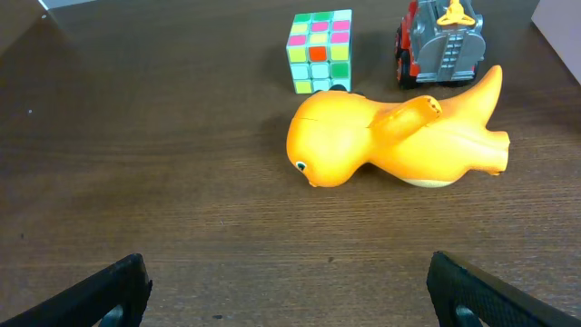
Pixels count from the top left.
distance, fingertips to the yellow toy at pixel column 424, row 137 (cm) ... 13
tool tip to the toy car at pixel column 440, row 44 (cm) ... 21
finger alignment to the coloured cube at pixel column 320, row 36 (cm; count right and up as positive) ... +3, +6
